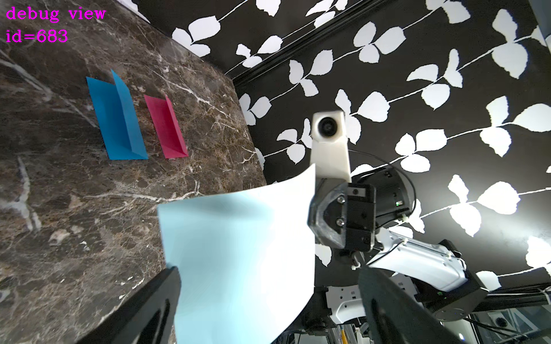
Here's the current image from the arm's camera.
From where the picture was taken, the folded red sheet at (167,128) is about thirty-eight centimetres away.
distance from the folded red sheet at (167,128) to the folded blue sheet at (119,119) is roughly nine centimetres
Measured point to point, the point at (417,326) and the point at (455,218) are eighty-four centimetres apart.
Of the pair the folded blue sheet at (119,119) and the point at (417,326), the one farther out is the folded blue sheet at (119,119).
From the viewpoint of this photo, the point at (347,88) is seventy-four centimetres away.
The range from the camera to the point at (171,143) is thirty-eight centimetres.
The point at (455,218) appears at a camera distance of sixty-six centimetres.
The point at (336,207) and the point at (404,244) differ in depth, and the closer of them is the point at (336,207).
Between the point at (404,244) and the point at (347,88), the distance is fifty-eight centimetres.
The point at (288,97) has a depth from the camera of eighty-one centimetres.
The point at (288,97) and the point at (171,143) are fifty-six centimetres apart.
